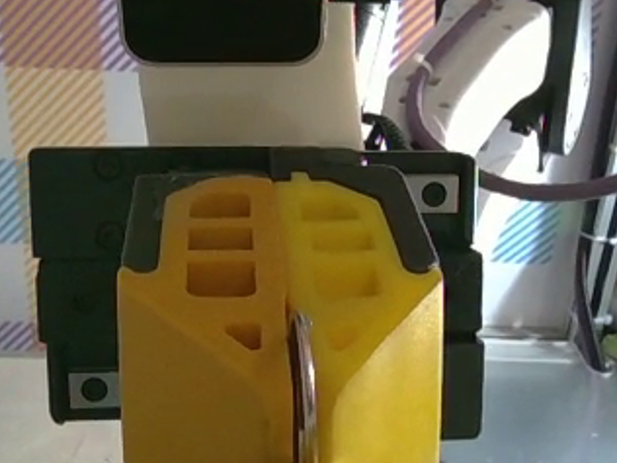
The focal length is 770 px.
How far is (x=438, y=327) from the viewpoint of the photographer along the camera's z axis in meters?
0.12

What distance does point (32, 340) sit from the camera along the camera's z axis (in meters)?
0.80

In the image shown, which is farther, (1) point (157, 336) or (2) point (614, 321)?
(2) point (614, 321)

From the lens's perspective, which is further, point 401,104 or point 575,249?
point 575,249

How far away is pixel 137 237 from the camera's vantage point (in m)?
0.12

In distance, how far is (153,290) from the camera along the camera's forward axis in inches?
4.34

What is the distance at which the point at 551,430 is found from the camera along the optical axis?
653 millimetres

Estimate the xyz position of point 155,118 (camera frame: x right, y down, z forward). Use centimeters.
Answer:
(-3.4, -2.5, 16.9)

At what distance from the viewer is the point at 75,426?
623mm

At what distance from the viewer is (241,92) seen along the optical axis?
0.17m

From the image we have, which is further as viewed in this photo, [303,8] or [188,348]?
[303,8]

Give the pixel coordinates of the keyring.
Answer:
[301,401]

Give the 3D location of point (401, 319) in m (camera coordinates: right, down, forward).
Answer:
(0.013, 0.012, 0.107)

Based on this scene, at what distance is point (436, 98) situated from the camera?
0.38 metres

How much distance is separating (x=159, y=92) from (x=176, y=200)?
0.134 ft

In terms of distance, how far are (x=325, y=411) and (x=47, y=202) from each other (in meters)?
0.09

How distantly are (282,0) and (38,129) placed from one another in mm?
606

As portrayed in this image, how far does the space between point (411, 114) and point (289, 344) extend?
0.932 ft
